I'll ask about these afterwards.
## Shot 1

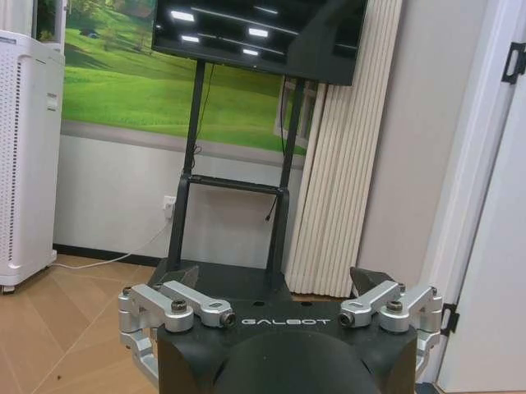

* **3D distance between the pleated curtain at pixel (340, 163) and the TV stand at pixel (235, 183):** 0.6 meters.
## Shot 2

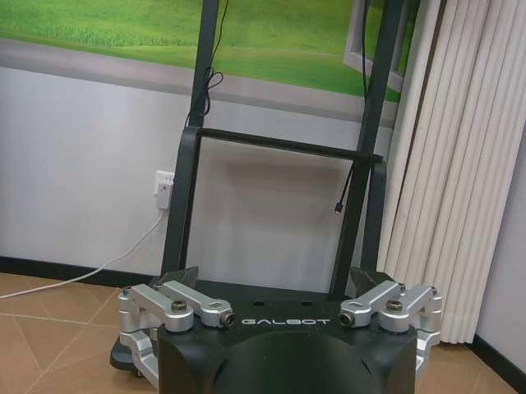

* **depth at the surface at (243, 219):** 1.1 meters.
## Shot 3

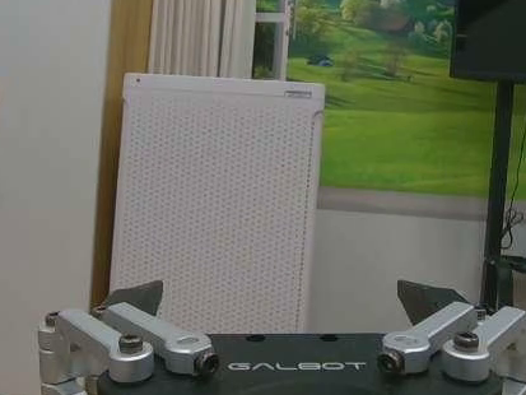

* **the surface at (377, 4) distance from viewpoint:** 1.8 meters.
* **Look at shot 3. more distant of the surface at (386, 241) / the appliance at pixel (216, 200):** The surface at (386, 241).
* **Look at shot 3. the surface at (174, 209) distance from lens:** 1.4 meters.
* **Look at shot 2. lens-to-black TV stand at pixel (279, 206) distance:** 1.1 meters.
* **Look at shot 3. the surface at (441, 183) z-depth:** 1.8 meters.
